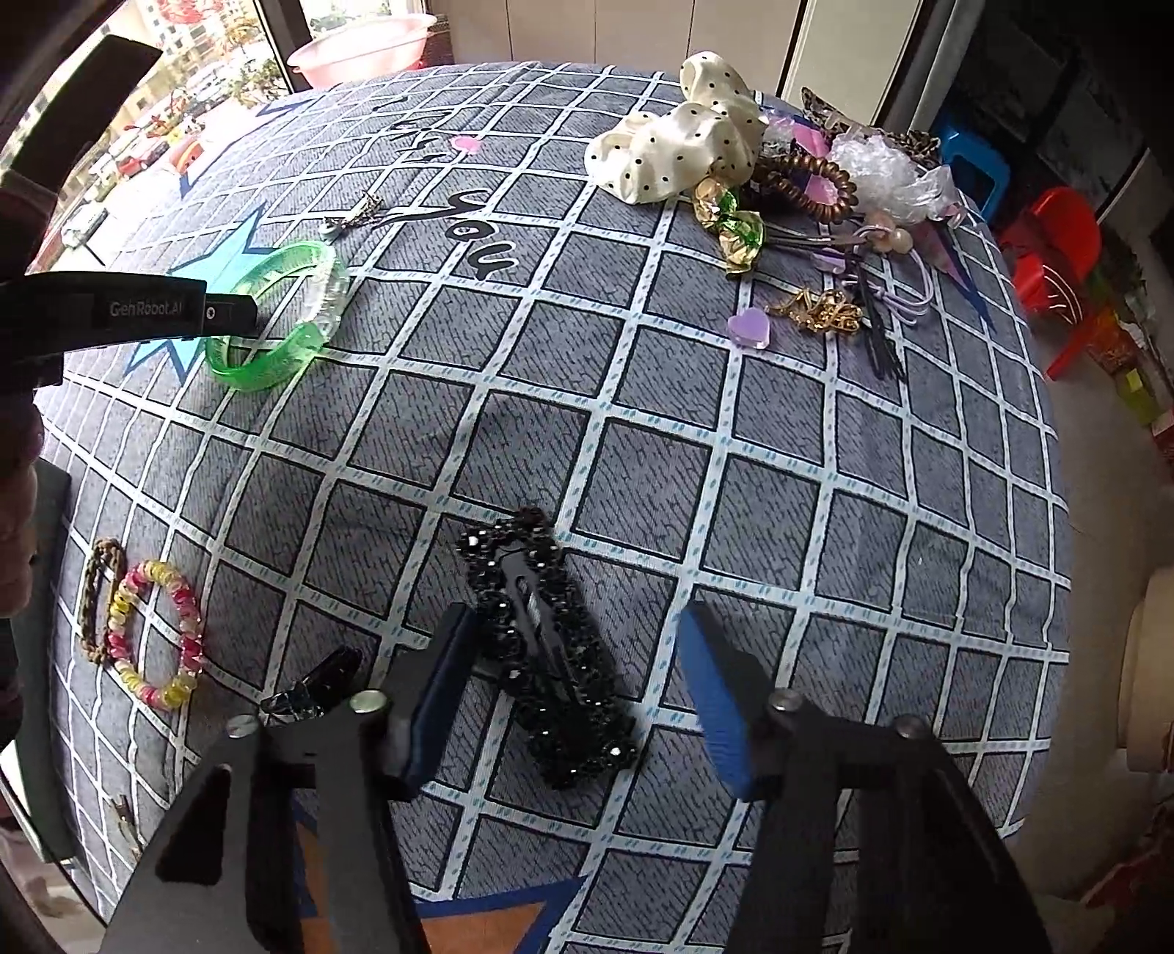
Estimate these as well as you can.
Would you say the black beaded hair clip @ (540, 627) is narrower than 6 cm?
Yes.
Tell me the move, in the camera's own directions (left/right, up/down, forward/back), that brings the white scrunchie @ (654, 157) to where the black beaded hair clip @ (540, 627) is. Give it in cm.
Left 4.3 cm / down 18.2 cm / back 2.6 cm.
